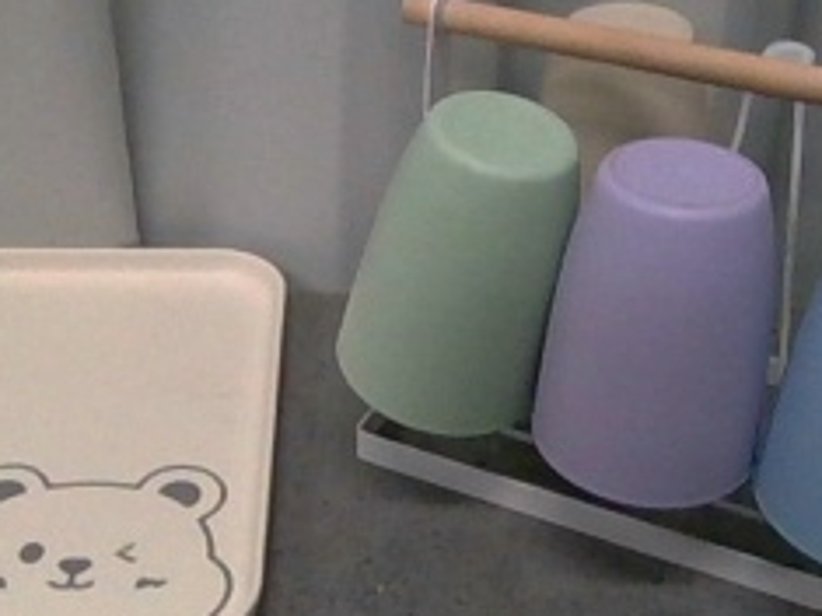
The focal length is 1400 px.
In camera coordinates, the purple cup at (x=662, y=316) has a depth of 43.7cm.
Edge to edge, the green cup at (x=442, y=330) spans 6.7cm.
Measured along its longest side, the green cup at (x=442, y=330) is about 12.3cm.
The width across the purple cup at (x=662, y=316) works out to 7.0cm.
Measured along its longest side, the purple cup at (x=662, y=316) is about 12.4cm.
